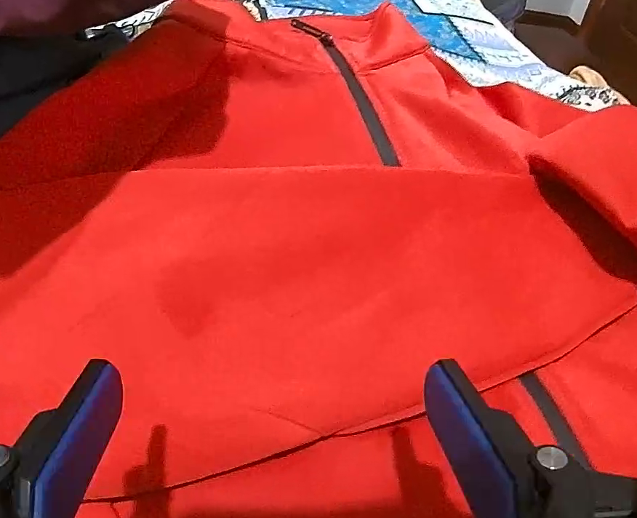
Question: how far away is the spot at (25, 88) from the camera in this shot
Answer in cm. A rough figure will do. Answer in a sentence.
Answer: The spot at (25, 88) is at a depth of 17 cm.

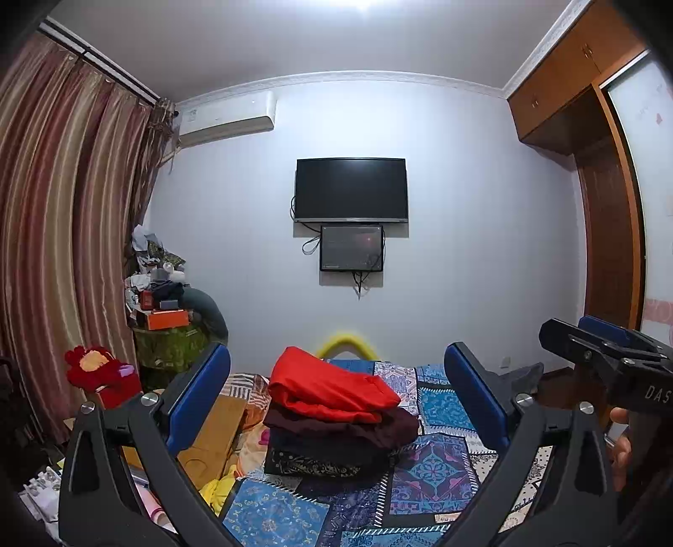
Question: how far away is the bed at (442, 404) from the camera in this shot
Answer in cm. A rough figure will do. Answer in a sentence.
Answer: The bed at (442, 404) is at a depth of 74 cm.

